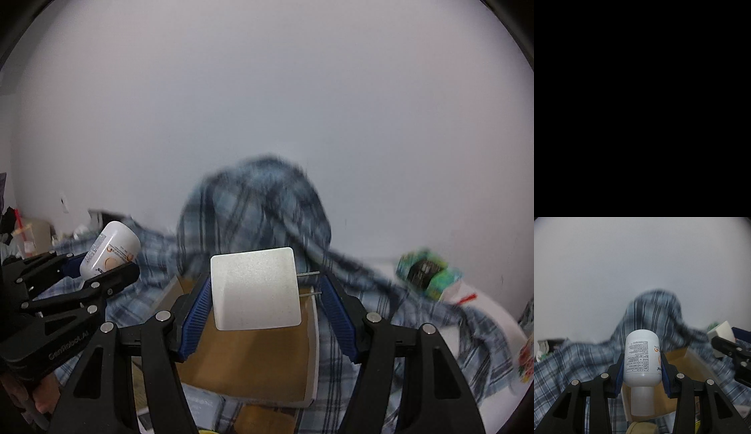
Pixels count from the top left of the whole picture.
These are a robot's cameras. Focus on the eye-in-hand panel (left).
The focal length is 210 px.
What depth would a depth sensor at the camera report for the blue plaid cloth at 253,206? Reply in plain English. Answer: The distance between the lens and the blue plaid cloth at 253,206 is 0.287 metres.
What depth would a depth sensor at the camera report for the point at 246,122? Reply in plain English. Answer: The distance between the lens and the point at 246,122 is 0.380 metres.
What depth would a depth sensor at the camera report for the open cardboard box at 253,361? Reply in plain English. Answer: The distance between the lens and the open cardboard box at 253,361 is 0.232 metres.
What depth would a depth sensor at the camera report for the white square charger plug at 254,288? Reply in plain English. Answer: The distance between the lens and the white square charger plug at 254,288 is 0.108 metres.
